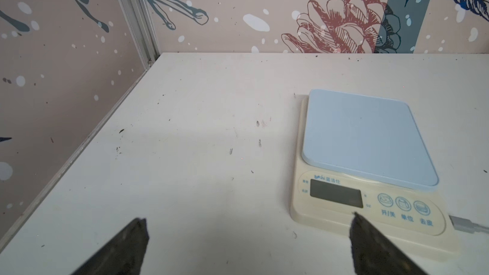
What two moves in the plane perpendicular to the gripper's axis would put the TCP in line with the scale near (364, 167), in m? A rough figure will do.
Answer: To line the gripper up with the scale near (364, 167) in its own frame, it should move 0.13m to the right and 0.06m down.
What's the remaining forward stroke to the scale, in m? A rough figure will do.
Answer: Only counting the approach direction, the scale is forward of the fingertip plane by 0.10m.
